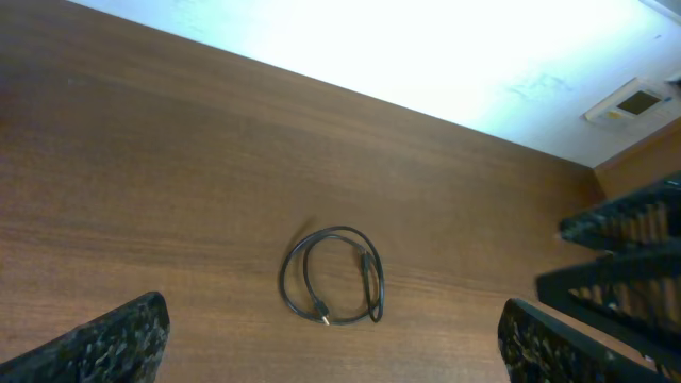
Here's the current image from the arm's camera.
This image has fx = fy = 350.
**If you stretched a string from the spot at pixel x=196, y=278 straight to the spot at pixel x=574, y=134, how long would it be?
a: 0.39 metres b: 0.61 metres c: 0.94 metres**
c

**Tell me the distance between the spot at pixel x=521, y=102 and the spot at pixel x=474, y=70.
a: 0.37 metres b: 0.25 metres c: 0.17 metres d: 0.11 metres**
c

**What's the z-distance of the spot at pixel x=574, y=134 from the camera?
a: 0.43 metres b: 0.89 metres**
b

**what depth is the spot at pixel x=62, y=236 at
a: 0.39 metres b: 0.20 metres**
a

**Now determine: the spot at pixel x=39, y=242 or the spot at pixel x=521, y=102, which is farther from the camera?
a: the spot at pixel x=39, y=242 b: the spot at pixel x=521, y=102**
b

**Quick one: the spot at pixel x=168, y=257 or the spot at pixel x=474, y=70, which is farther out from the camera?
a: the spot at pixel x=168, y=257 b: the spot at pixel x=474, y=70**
b

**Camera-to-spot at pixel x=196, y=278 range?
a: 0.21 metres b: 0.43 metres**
b

